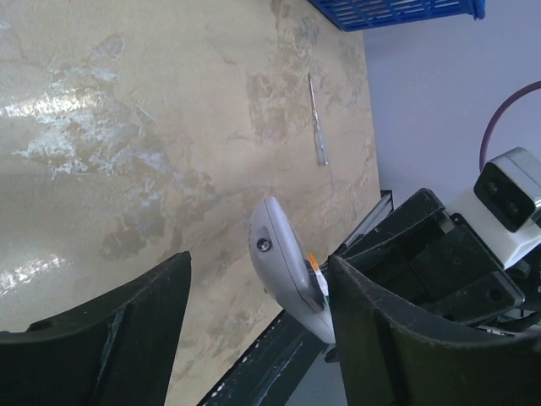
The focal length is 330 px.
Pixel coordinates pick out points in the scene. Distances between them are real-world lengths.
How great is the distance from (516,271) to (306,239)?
0.271 metres

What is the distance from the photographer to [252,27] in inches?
14.82

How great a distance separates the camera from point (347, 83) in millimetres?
587

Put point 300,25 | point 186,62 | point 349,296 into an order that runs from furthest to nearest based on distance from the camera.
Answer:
point 300,25 → point 186,62 → point 349,296

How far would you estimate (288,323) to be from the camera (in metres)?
0.443

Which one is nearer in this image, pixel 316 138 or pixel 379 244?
pixel 379 244

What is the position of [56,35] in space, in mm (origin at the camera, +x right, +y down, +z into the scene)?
(-146, -113, 216)

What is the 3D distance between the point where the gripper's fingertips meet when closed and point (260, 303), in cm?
27.1

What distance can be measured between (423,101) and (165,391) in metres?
0.694

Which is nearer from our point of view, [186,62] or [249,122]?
[186,62]

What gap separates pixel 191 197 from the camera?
312 mm

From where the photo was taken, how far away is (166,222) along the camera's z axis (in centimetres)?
29.1

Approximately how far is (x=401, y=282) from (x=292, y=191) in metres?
0.225

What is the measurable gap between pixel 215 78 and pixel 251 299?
0.811 ft

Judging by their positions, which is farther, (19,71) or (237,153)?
(237,153)

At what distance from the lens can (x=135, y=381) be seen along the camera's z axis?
8.9cm

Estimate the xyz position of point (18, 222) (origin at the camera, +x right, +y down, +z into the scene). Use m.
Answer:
(-0.160, 0.010, 0.203)

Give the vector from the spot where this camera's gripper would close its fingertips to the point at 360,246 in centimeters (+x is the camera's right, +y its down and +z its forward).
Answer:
(7.1, 0.6, 9.6)

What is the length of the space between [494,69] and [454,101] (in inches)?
3.10

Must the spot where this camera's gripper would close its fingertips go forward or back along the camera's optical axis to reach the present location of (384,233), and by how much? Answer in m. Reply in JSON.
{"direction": "forward", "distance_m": 0.097}

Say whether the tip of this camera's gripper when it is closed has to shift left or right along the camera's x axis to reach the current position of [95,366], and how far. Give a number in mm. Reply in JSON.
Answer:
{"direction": "left", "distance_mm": 30}

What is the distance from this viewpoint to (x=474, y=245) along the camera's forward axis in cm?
22.4

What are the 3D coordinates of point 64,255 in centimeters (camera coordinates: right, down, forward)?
(-14.5, 3.4, 22.4)

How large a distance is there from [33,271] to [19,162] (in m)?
0.069

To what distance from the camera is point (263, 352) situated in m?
0.402

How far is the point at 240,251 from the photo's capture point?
0.370 m

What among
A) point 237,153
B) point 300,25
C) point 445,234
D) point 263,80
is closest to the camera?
point 445,234
